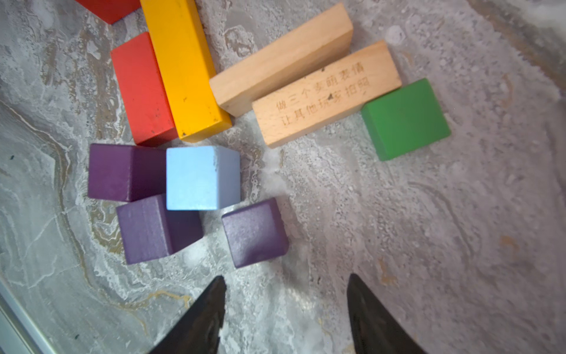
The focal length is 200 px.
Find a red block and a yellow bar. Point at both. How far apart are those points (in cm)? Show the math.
Red block: at (140, 88), depth ≈ 12.4 cm
Yellow bar: at (184, 67), depth ≈ 11.8 cm
Gap across the image ≈ 3.2 cm
Depth gap = 12.4 − 11.8 = 0.6 cm
Straight-line distance = √(gap across the image² + depth gap²) = √(3.2² + 0.6²) = 3.3 cm
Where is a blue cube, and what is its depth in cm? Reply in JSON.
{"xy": [202, 178], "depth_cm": 10.0}
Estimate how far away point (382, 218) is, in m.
0.114
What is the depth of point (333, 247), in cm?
11.8
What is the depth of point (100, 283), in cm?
14.6
